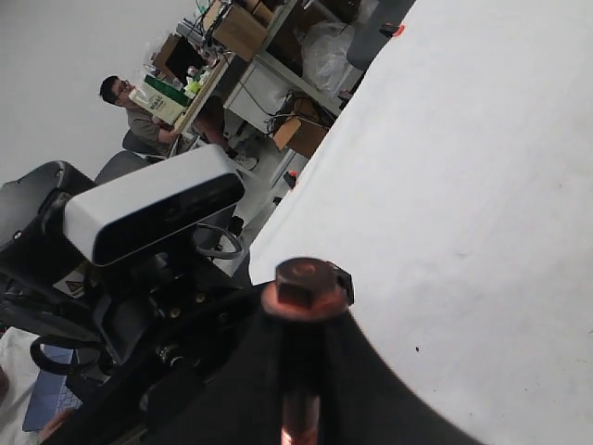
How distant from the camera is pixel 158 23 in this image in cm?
326.6

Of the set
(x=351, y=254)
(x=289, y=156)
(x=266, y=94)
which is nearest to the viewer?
(x=351, y=254)

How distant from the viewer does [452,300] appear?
0.347m

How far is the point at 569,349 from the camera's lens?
0.261m

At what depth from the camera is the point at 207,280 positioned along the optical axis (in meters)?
0.189

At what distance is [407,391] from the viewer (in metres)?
0.077

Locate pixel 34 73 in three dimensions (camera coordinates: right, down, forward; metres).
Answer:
(-1.848, -0.894, 3.191)

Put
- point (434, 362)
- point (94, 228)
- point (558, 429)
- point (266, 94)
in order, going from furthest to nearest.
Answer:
point (266, 94) → point (434, 362) → point (558, 429) → point (94, 228)

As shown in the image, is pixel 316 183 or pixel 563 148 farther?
pixel 316 183

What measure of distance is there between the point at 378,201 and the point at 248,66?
2138 mm

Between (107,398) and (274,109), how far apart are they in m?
2.549

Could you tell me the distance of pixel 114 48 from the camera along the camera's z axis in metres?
3.256

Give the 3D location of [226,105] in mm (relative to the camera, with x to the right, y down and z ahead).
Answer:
(-428, -560, 2628)

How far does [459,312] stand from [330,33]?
2.229 meters

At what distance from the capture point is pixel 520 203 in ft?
1.123

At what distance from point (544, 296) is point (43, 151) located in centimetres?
368.3

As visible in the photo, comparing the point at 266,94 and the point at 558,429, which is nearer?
the point at 558,429

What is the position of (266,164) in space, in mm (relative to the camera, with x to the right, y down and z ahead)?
(-257, -282, 3383)

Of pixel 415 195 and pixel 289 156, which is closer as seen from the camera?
pixel 415 195

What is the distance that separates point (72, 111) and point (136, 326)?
358.6 centimetres

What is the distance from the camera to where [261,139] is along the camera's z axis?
3.736 metres

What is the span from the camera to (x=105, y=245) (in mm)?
168

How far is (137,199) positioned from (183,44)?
287.7 cm
